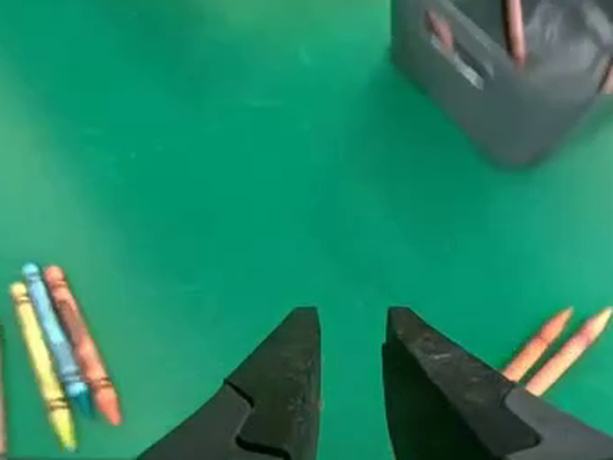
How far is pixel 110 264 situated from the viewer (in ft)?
1.052

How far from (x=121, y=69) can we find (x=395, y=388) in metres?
0.335

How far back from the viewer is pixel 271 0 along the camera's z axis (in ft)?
1.297

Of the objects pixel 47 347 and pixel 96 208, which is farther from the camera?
pixel 96 208

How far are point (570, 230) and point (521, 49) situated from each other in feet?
0.395

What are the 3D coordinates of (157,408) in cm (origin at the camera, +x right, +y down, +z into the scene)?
(-7.4, 8.8, 28.8)

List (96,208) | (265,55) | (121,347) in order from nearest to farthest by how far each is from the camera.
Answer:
(121,347)
(96,208)
(265,55)

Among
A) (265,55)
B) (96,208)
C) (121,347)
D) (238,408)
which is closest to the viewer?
(238,408)

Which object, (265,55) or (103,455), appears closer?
(103,455)

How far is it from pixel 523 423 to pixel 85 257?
11.66 inches

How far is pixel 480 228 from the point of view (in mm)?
325

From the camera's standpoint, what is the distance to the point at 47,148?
352 millimetres

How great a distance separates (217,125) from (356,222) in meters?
0.105

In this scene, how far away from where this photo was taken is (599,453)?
0.195ft

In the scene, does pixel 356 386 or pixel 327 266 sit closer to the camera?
pixel 356 386

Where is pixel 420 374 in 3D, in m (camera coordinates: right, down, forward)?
(0.016, 0.020, 0.082)

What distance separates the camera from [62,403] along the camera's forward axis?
28.4cm

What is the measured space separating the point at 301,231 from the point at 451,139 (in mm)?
106

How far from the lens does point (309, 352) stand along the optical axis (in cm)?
8.5

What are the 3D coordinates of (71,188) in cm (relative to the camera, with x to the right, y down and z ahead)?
(-13.7, -2.4, 34.1)

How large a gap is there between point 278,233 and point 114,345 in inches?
4.11

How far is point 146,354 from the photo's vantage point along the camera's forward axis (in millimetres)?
300

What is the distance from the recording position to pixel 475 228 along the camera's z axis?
0.325 m
